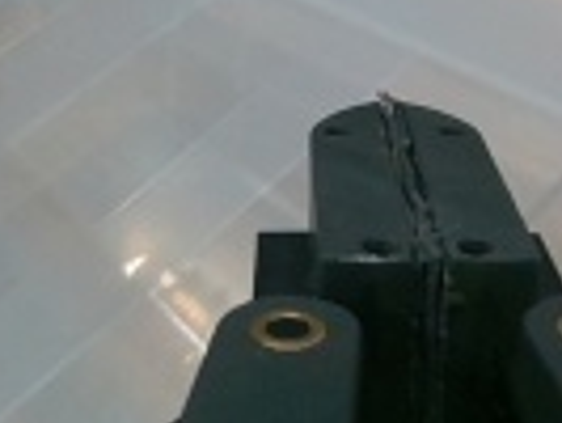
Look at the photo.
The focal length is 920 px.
Input: Tell me the distance from the camera to pixel [441, 361]. Answer in a sentence.
Output: Pixel [441, 361] has a depth from the camera of 9.1 cm.
Input: Could you work out the distance between pixel [441, 361] and pixel [433, 289]? Answer in a sentence.
Output: The distance separating pixel [441, 361] and pixel [433, 289] is roughly 0.7 cm.
Input: what depth is pixel [471, 323] at
Answer in a sentence.
Output: Pixel [471, 323] is at a depth of 9.0 cm.
Input: Say which is nearer to the lens: pixel [390, 137] or pixel [433, 289]. Answer in a sentence.
Output: In the comparison between pixel [390, 137] and pixel [433, 289], the closer to the camera is pixel [433, 289].
Input: Tell me: pixel [378, 420] or pixel [471, 175], which is nearer the camera? Answer in a sentence.
Output: From the camera's viewpoint, the closer of pixel [378, 420] and pixel [471, 175] is pixel [378, 420].
Input: How far apart are pixel [471, 323] and pixel [466, 247] in real space, point to point? Answer in a sentence.
Output: A straight line from pixel [471, 323] to pixel [466, 247] would be 0.8 cm long.
Input: Guess how far pixel [466, 247] is from the lens. Answer in a sentence.
Output: Pixel [466, 247] has a depth from the camera of 9.3 cm.
